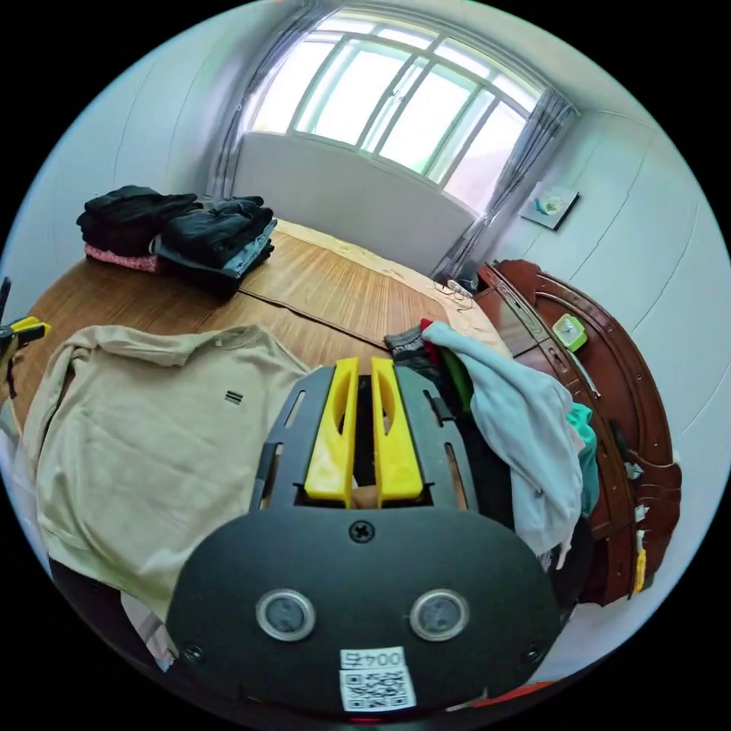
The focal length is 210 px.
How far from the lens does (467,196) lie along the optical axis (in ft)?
4.913

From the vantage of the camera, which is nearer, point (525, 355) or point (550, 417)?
point (550, 417)

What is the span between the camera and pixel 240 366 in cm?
41.6

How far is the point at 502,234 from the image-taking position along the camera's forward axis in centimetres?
159.9

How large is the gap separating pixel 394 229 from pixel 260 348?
5.874 feet

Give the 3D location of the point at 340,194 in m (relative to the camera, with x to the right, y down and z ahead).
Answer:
(-0.228, -1.516, 1.453)

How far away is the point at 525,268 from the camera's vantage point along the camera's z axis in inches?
49.10

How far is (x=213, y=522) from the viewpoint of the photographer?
219 mm

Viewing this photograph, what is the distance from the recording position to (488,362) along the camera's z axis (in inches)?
16.24

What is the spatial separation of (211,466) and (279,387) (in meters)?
0.213

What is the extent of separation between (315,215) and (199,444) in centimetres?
197.9

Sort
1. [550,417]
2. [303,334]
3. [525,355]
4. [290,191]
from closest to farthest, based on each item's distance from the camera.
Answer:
[550,417]
[303,334]
[525,355]
[290,191]

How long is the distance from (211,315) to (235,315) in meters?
0.068

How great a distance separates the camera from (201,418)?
31.2 cm

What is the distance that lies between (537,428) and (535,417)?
2.0cm

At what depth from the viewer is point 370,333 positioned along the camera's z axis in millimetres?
692

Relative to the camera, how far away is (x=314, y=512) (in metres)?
0.049

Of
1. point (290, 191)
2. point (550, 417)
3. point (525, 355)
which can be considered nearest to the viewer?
point (550, 417)

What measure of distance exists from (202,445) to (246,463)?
0.280 feet

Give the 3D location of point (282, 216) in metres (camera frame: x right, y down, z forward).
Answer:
(-0.759, -1.386, 1.530)

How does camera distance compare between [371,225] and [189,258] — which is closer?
[189,258]

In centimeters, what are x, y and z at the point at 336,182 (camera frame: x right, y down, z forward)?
(-25.8, -160.4, 137.9)

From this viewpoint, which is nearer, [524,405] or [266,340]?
[524,405]
